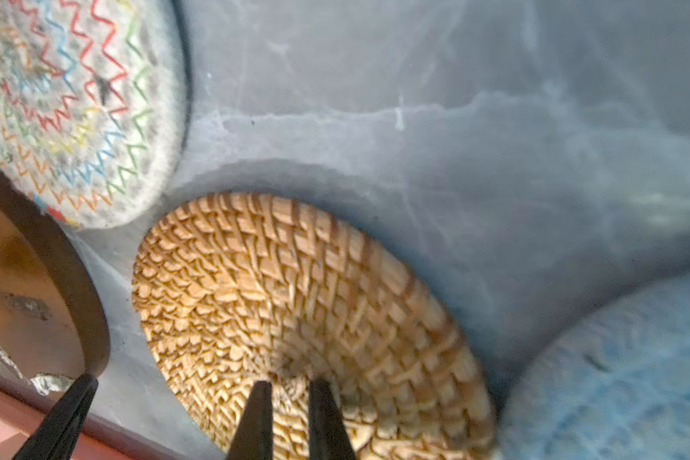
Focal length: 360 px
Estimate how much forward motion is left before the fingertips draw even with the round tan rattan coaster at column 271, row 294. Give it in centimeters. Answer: 0.9 centimeters
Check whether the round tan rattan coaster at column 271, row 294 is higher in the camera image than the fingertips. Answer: yes
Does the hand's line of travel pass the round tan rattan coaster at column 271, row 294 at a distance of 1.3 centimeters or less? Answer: no
